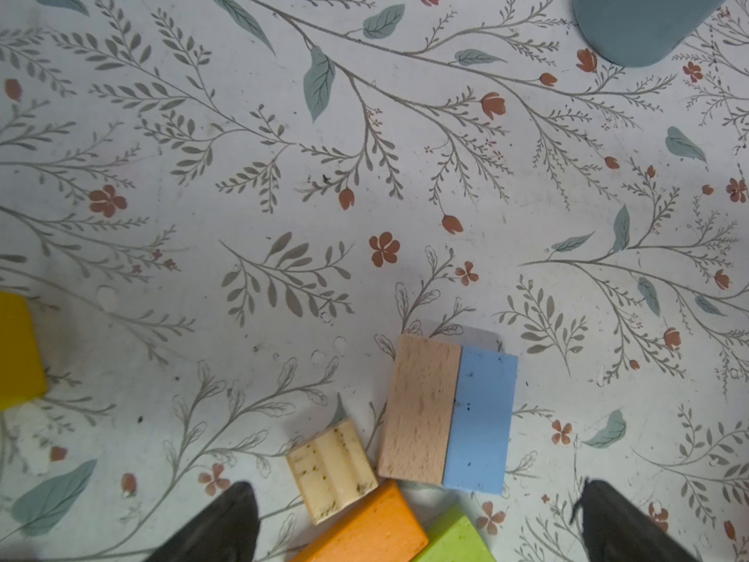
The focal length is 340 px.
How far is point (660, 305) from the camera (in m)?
0.204
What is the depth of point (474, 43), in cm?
20.6
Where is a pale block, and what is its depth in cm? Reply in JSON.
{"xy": [333, 468], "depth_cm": 14.7}
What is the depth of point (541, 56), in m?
0.214
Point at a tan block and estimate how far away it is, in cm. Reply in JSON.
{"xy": [420, 408], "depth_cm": 15.8}
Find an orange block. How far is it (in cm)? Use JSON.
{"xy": [353, 549], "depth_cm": 14.5}
